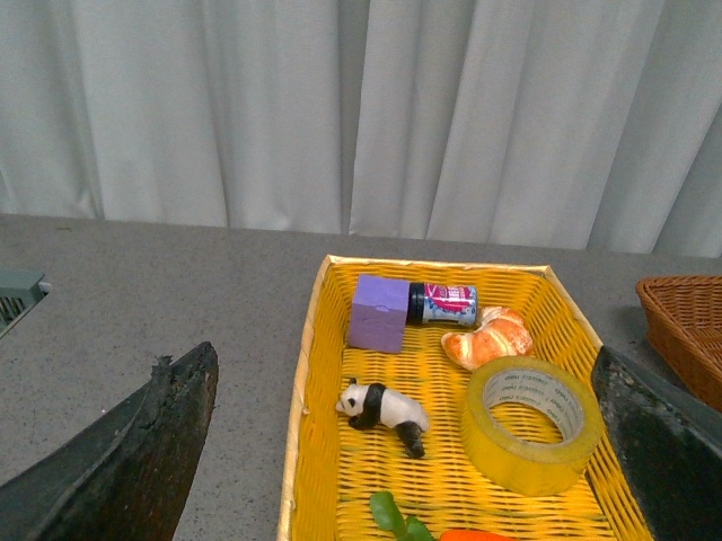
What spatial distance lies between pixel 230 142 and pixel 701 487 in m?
0.682

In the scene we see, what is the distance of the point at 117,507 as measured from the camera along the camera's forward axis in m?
0.066

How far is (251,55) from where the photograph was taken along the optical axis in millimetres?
589

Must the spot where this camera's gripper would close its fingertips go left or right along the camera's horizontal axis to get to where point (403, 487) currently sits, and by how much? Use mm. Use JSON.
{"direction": "right", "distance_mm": 24}

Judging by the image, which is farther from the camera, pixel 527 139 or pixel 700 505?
pixel 527 139

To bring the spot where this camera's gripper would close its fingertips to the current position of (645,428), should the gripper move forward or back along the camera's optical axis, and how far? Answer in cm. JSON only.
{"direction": "back", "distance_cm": 2.0}

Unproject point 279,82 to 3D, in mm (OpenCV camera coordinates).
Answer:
(-109, -261, 600)

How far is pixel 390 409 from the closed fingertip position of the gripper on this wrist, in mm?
295

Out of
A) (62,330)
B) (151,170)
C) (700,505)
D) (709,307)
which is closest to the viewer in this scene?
(700,505)

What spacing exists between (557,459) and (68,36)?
0.749 metres

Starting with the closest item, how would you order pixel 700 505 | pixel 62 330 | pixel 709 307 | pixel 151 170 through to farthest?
pixel 700 505 < pixel 62 330 < pixel 709 307 < pixel 151 170

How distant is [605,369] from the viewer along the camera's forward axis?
3.73 inches

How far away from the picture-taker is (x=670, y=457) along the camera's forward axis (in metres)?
0.077

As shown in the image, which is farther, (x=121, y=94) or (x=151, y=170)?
(x=151, y=170)

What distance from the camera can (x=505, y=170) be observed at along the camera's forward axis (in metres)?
0.668

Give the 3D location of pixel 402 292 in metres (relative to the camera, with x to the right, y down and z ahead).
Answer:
(0.045, 0.016, 0.485)

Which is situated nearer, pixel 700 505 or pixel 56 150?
pixel 700 505

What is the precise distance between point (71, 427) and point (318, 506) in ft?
0.809

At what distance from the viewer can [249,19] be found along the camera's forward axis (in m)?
0.566

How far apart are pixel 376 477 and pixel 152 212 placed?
1.821 ft

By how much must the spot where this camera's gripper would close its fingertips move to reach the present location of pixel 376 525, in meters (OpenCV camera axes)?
(0.001, 0.167, 0.232)

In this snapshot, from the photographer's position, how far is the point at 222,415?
0.419 m

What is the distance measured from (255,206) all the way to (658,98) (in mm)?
606

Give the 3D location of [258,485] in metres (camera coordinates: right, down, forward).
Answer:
(-0.083, 0.169, 0.364)

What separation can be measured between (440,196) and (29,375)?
55.1cm

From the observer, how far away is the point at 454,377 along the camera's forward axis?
0.473 meters

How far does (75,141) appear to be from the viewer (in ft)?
2.207
